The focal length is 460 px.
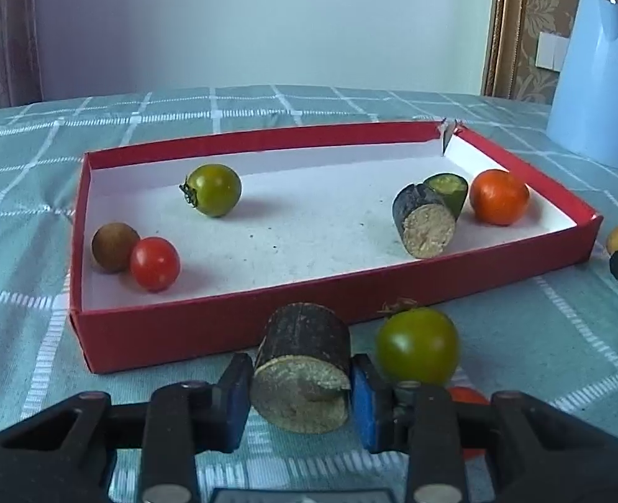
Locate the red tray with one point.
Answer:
(319, 295)

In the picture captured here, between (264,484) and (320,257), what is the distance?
14.4 centimetres

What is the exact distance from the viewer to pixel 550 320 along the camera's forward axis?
0.227 m

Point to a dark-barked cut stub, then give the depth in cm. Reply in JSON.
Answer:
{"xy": [301, 380], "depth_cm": 13.2}

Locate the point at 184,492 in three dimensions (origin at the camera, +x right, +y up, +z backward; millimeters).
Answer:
(-19, -37, -62)

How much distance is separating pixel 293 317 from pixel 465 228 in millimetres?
193

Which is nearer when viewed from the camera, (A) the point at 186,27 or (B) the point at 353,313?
(B) the point at 353,313

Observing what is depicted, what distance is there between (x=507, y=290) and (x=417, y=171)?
16.3 centimetres

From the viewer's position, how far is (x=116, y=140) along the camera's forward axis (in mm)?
418

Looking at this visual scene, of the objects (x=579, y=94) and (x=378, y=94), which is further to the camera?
(x=378, y=94)

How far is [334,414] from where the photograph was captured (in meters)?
0.134

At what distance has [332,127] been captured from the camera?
1.210ft

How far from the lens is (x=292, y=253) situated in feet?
0.862

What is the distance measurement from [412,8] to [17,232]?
104.8 centimetres

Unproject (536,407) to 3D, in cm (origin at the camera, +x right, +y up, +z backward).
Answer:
(4.8, -3.3, -8.5)

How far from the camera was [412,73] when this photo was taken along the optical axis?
3.593 feet

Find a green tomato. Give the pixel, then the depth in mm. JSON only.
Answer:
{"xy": [417, 346], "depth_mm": 171}

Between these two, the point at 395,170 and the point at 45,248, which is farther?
the point at 395,170

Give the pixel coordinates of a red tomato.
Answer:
[466,396]

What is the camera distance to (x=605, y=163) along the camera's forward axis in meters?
0.497

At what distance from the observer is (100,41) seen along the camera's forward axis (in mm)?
1071
